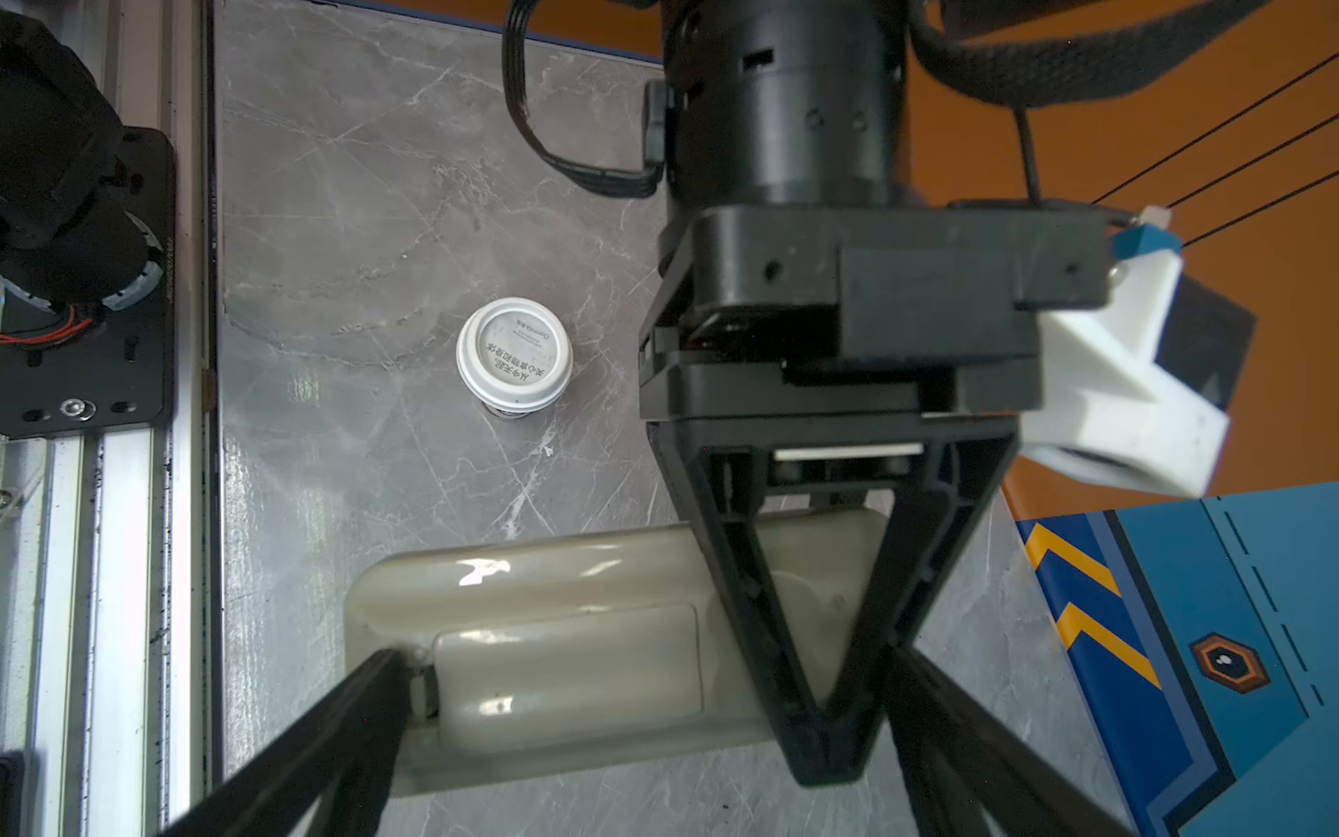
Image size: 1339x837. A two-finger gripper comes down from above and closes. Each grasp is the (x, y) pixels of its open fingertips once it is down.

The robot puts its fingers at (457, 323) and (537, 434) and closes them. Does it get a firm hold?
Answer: Yes

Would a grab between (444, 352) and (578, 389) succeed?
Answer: Yes

